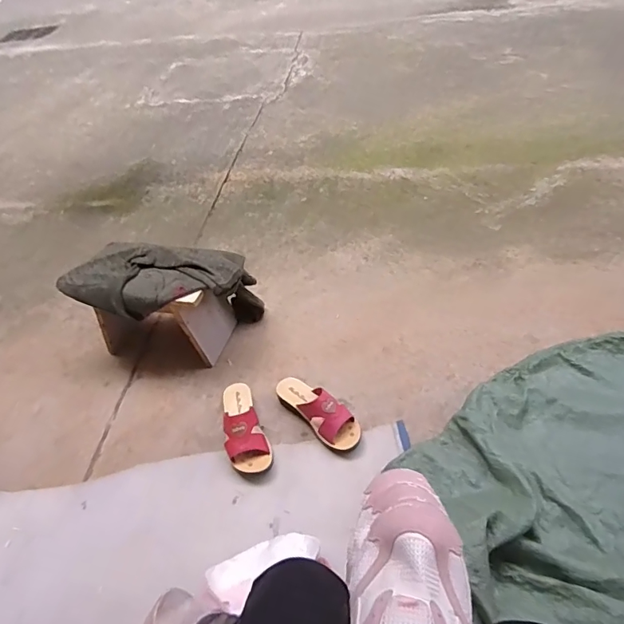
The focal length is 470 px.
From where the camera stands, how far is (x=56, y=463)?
3.416 ft

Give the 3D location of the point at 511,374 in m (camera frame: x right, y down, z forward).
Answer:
(0.462, 0.145, 1.089)

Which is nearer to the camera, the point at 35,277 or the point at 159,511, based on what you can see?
the point at 159,511

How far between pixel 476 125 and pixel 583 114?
42.9 centimetres

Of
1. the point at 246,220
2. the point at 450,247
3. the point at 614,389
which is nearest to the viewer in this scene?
the point at 614,389

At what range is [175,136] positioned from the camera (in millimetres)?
2332

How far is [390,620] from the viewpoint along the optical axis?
397mm

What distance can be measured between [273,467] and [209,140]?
1.779 meters

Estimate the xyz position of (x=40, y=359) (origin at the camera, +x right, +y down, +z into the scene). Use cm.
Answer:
(-71.5, 12.5, 124.1)

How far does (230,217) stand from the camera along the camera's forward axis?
1735 mm

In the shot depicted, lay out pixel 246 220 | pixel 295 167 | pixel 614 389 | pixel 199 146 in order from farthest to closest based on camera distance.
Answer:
pixel 199 146 → pixel 295 167 → pixel 246 220 → pixel 614 389

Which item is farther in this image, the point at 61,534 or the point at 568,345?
the point at 568,345

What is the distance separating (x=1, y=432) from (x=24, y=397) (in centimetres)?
9.1

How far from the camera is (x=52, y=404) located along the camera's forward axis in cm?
114.8

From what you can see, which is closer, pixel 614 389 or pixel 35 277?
pixel 614 389

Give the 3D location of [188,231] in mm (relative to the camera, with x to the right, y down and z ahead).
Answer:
(-443, -291, 1693)

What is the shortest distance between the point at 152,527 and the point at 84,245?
108.2cm

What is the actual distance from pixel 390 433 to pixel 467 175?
4.058 feet

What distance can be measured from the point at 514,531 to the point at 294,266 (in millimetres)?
943

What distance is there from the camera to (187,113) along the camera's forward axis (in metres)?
2.575

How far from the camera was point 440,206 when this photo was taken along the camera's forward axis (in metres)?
1.678

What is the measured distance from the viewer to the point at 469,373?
1110 mm

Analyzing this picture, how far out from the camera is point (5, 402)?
116.2 centimetres
